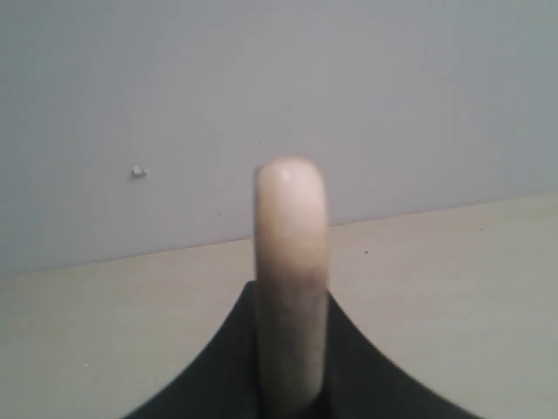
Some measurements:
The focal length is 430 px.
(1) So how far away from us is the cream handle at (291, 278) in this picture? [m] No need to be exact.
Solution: The depth is 0.07 meters.
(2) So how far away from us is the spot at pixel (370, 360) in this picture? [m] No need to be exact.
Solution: The depth is 0.08 meters.
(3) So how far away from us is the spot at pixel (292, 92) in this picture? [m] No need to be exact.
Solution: The depth is 0.45 meters.
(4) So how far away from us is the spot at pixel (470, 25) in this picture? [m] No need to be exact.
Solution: The depth is 0.38 meters.
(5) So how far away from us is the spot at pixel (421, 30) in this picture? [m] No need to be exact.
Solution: The depth is 0.39 meters.
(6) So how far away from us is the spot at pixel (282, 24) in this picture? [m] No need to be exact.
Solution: The depth is 0.42 meters.
